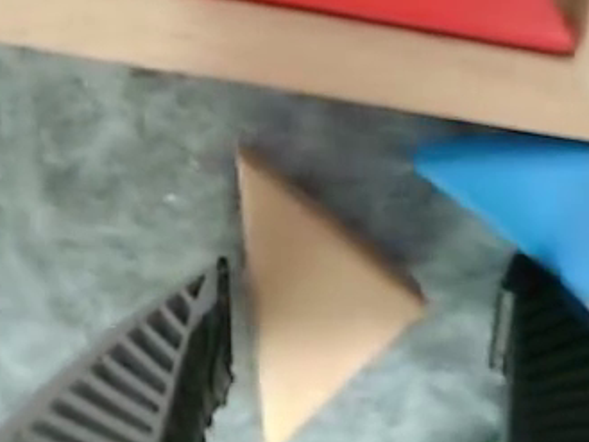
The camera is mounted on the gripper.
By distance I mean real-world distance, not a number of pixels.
How long would a straight line from the spot at (452, 59) to the spot at (380, 108) be? Tell me briefly.
Estimated: 0.6 in.
So how far away from us is the spot at (452, 59) in this picture? Tell me briefly.
Its depth is about 3.9 in.
Along the viewing direction, how far away is the spot at (185, 153)? Tell me briefly.
Somewhere near 4.4 in.
Where along the depth axis is the spot at (380, 108), counting from the camera? Tell me briefly.
Estimated at 4.4 in.
Where along the depth axis is the spot at (215, 70), counting from the camera? Tell me briefly.
Looks like 3.9 in.
In this photo, does the spot at (188, 102) lie less than 8.7 in from the point the shot was taken from?
Yep
Tell me how far it is between the spot at (185, 153) and the spot at (188, 102). Tell me briefly.
roughly 0.3 in
